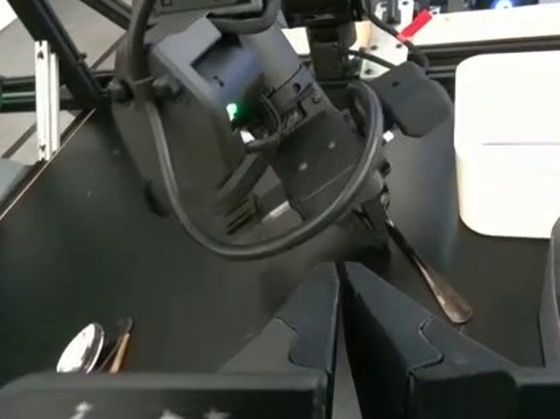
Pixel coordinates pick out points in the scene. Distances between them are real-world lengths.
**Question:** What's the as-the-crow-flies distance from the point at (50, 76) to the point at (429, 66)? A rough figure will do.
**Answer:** The 3D distance between the point at (50, 76) and the point at (429, 66) comes to 49 cm.

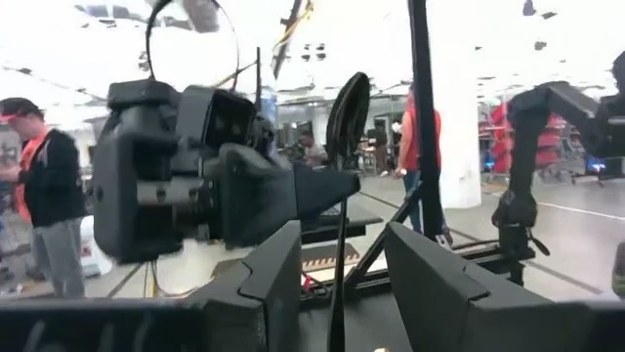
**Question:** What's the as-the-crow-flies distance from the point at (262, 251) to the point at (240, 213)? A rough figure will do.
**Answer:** The 3D distance between the point at (262, 251) and the point at (240, 213) comes to 11 cm.

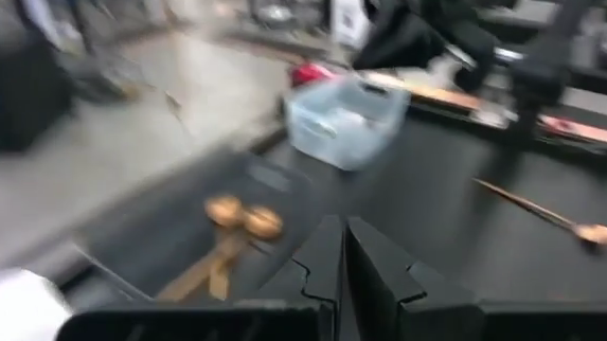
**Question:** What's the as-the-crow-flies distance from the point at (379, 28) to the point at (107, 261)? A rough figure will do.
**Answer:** The 3D distance between the point at (379, 28) and the point at (107, 261) comes to 35 cm.

